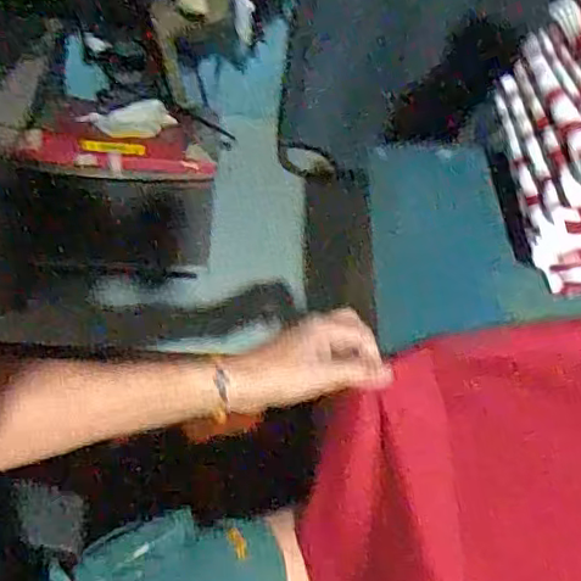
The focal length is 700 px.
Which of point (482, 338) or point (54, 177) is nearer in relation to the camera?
point (482, 338)

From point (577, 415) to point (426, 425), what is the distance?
0.13m

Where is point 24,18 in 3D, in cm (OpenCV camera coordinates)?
(-49.2, -50.3, 127.2)

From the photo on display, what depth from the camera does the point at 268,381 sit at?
56.8 centimetres

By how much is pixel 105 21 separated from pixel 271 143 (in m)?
0.57

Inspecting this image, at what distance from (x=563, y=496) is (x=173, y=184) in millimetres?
993

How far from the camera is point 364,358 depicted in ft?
1.95

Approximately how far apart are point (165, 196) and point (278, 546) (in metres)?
0.89

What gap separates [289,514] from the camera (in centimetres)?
70.6

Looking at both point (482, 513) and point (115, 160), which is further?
point (115, 160)

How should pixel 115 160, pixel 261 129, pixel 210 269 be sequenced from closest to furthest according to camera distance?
pixel 115 160 < pixel 210 269 < pixel 261 129

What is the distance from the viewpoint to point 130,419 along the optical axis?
0.55 metres

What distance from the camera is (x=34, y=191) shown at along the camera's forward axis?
128.9 centimetres

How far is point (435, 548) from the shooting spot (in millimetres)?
623

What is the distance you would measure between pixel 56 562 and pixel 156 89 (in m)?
1.05

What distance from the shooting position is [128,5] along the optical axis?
47.11 inches

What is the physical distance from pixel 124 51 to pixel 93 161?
0.769 ft

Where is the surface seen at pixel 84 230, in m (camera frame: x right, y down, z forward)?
(-0.401, -0.116, 1.344)

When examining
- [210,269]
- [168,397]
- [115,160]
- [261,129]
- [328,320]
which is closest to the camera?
[168,397]

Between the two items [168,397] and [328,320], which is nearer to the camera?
[168,397]

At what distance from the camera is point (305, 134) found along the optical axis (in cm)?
171.3

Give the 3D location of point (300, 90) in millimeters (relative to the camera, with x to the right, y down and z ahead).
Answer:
(22, -463, 1623)

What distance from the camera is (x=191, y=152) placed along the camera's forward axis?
1256 millimetres
